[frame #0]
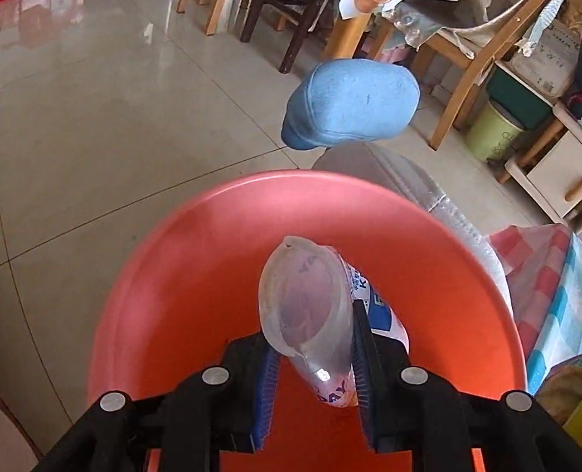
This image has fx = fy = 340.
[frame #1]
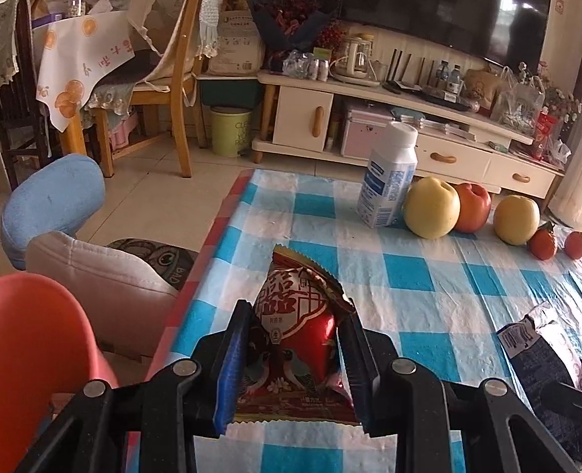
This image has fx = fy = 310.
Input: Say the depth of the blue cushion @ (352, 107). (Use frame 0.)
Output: Around 41.5 centimeters.
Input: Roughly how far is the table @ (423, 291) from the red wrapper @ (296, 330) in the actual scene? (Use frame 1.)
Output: Around 25.9 centimeters.
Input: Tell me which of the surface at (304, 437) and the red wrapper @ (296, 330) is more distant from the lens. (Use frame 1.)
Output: The surface at (304, 437).
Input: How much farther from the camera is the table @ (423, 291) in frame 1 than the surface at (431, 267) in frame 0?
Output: 10.9 centimeters.
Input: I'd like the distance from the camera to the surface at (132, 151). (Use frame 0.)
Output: Around 85.6 centimeters.
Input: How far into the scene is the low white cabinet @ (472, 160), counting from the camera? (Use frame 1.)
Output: Around 134.5 centimeters.
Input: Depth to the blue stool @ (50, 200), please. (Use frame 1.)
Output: Around 40.2 centimeters.
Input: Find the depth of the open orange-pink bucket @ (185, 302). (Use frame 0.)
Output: Around 17.0 centimeters.
